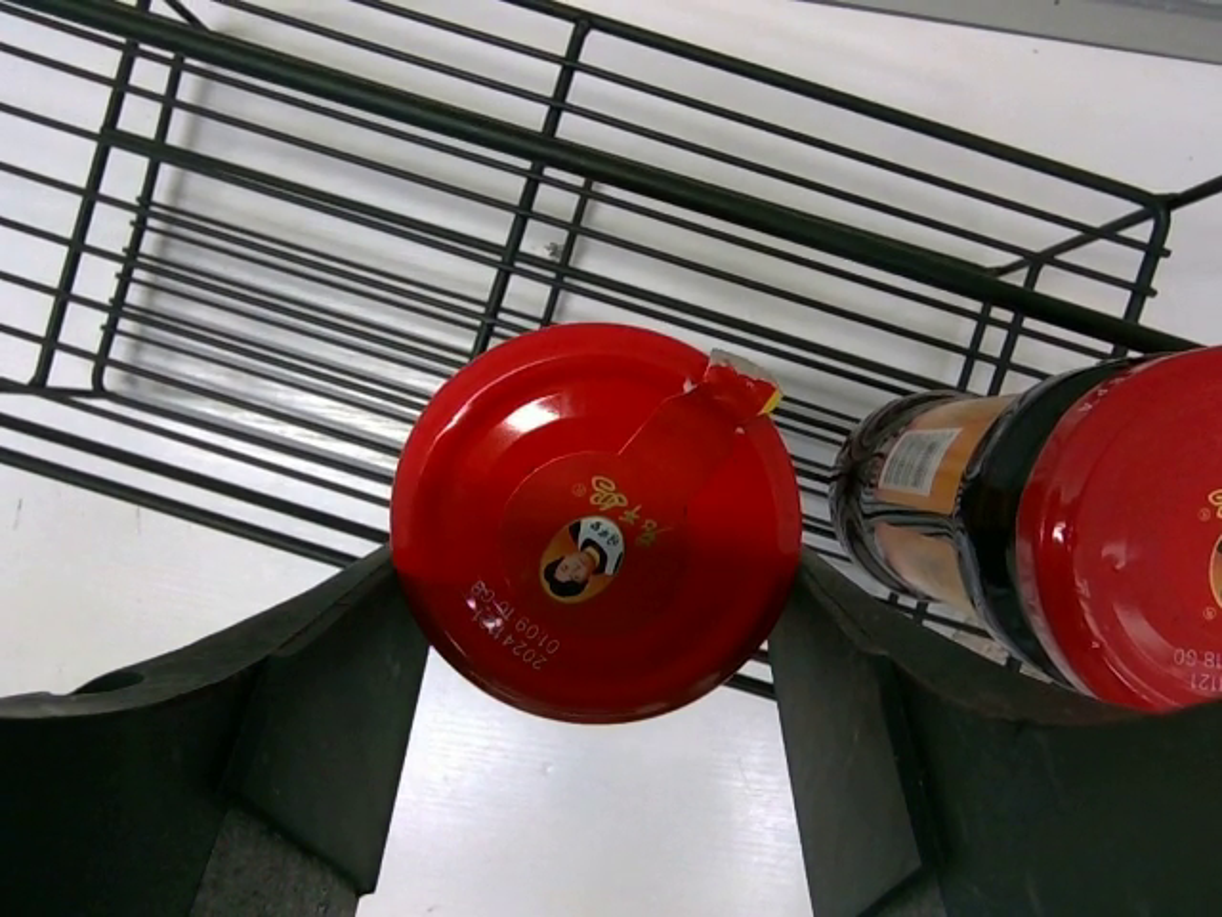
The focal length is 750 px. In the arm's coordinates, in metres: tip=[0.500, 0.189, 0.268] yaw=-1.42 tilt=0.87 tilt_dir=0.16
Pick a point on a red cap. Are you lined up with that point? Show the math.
Red cap: pixel (596, 507)
Going straight down, the gripper lands at: (598, 549)
Error right in the picture ≈ 0.002 m
Error up in the picture ≈ 0.010 m
Picture right, in the arm's axes = (cos(yaw), sin(yaw)) = (cos(-1.42), sin(-1.42)) = (0.150, -0.989)
Picture up, in the arm's axes = (-sin(yaw), cos(yaw)) = (0.989, 0.150)
Move = error right · picture right + error up · picture up = 0.002 · (0.150, -0.989) + 0.010 · (0.989, 0.150) = (0.010, 0.000) m
Target = tip + move = (0.500, 0.189) + (0.010, 0.000) = (0.510, 0.189) m
Distance to move = √(0.010² + 0.000²) = 0.010 m
Lined up (within 0.02 m)? 0.010 < 0.02, so yes
